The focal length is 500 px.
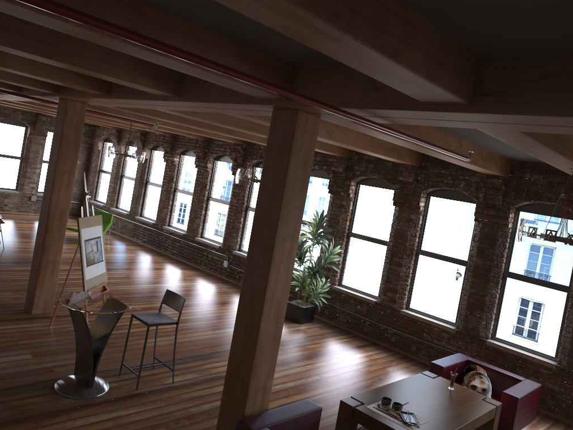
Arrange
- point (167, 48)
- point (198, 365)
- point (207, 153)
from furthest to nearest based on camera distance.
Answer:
point (207, 153) > point (198, 365) > point (167, 48)

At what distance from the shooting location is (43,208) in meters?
7.14

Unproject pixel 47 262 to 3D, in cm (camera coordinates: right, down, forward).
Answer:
(-340, 67, 714)

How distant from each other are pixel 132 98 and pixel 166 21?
2.67 m

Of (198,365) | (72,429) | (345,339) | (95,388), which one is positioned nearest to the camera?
(72,429)

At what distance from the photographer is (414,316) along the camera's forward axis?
27.4 feet

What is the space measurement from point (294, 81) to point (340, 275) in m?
6.27

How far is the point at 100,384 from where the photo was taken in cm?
531

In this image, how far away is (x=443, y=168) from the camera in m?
8.13

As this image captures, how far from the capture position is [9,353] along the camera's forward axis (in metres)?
5.79

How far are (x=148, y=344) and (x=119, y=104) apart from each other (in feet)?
10.5

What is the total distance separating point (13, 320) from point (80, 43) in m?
4.40

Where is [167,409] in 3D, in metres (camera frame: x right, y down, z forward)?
(-1.21, 1.98, 5.17)

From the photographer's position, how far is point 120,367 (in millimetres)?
5732

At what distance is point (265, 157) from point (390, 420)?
2612 mm

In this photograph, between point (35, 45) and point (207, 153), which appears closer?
point (35, 45)

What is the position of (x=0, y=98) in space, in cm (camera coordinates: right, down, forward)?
(-555, -226, 960)

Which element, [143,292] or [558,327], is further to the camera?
[143,292]

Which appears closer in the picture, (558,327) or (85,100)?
(85,100)

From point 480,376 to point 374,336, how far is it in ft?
9.47

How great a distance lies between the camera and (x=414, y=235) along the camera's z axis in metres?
8.51

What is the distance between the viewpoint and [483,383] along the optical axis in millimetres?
5969

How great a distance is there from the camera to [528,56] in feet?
8.62
